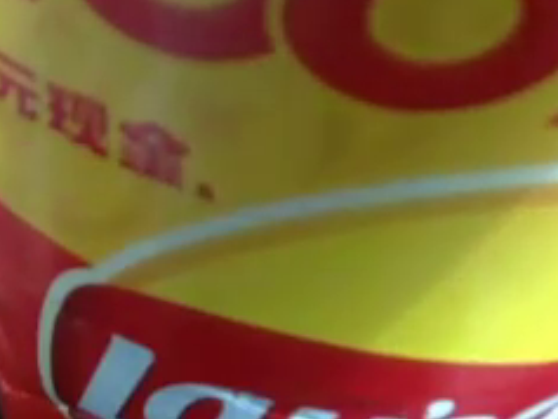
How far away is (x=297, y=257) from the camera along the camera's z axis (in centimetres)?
5.0

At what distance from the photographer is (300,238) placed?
4.9 centimetres

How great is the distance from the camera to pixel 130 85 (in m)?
0.043

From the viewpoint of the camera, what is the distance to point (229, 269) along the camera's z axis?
5.1 cm

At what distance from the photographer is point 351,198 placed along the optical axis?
47mm

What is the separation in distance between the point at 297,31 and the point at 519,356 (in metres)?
0.031

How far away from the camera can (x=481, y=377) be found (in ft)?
0.194

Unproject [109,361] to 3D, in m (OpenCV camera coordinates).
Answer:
(-0.013, 0.012, 0.059)

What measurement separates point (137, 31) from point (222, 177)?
10mm

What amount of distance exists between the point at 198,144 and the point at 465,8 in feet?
0.053

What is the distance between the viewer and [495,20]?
3.9cm

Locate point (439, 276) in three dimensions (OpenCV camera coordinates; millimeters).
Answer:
(10, 4, 51)

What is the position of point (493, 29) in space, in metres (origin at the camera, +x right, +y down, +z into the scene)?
(0.010, -0.009, 0.039)

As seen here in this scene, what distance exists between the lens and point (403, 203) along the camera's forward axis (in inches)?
1.84

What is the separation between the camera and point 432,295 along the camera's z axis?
0.172ft
